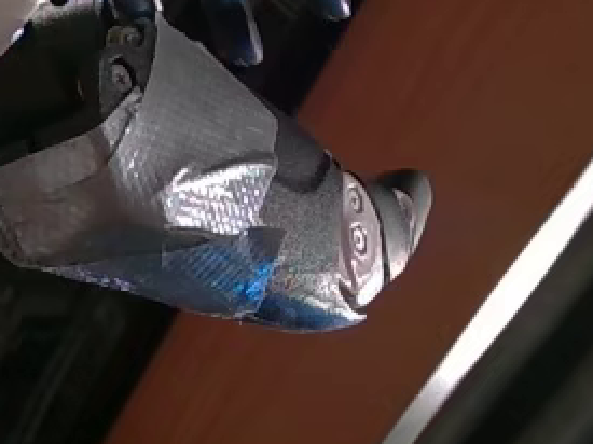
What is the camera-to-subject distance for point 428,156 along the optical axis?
678 millimetres

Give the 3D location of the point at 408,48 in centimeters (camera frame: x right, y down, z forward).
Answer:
(9.2, -14.4, 70.0)

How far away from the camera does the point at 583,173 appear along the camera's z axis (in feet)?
1.93

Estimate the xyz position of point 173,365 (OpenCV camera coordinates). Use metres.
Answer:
(-0.125, 0.144, 0.871)

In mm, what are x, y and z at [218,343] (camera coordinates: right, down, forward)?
(-76, 116, 827)

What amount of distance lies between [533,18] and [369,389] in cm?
31.5

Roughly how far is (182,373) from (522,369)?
231.6cm

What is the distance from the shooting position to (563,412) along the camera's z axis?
2.89 metres

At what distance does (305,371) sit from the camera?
29.51 inches

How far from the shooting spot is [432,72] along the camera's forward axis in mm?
682

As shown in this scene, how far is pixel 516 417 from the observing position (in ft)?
9.79

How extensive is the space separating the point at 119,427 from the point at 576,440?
228.0 cm

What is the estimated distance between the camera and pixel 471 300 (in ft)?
2.10

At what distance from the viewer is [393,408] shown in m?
0.68

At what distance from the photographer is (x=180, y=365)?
863 mm
